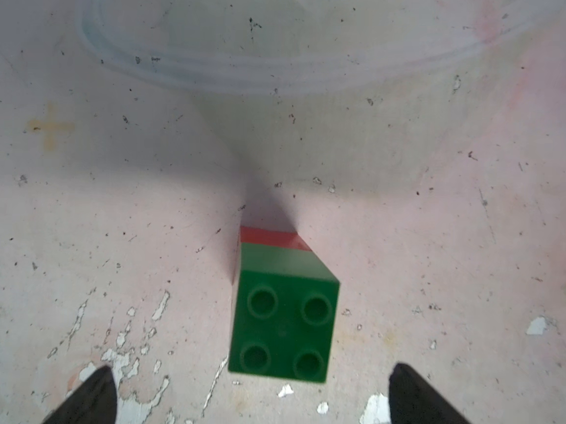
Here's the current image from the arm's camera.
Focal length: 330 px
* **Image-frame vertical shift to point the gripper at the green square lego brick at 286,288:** up
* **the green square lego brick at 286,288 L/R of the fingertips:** right
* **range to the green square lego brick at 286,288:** 10 centimetres
